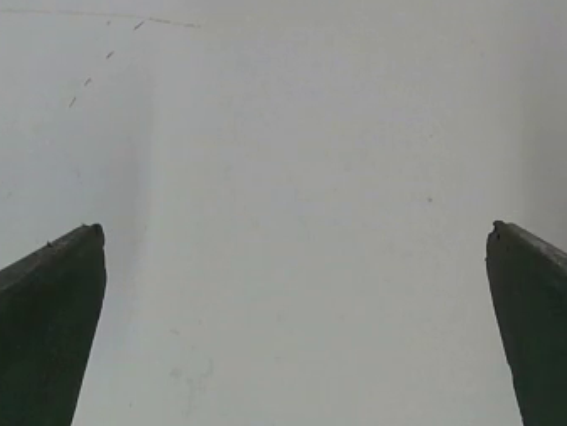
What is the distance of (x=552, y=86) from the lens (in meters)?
0.360

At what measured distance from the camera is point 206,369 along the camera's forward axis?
0.949ft

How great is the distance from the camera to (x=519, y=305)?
12.9 centimetres

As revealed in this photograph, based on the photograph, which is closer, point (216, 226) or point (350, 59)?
point (216, 226)

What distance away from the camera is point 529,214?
1.138 feet

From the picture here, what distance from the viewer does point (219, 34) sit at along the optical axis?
1.006ft

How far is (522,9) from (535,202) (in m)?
0.110

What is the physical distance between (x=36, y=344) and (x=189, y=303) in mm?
177

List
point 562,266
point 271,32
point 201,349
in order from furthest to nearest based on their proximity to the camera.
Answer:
1. point 271,32
2. point 201,349
3. point 562,266

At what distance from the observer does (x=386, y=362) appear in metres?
0.314

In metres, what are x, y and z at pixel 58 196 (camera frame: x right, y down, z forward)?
(-0.095, -0.007, 0.279)

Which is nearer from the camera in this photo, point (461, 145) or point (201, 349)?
point (201, 349)

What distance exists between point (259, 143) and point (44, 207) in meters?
0.098

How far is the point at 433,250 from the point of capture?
1.075 ft

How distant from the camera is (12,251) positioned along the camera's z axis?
0.271m

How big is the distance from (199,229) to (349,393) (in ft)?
0.334

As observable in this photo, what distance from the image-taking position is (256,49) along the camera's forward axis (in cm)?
31.1

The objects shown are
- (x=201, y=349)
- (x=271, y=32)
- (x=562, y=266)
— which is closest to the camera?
(x=562, y=266)

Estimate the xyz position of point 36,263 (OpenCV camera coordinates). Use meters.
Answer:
(-0.045, 0.009, 0.121)

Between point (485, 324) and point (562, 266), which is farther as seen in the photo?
point (485, 324)

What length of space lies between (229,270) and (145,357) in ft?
0.167

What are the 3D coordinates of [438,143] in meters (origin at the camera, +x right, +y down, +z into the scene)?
(0.080, -0.036, 0.335)
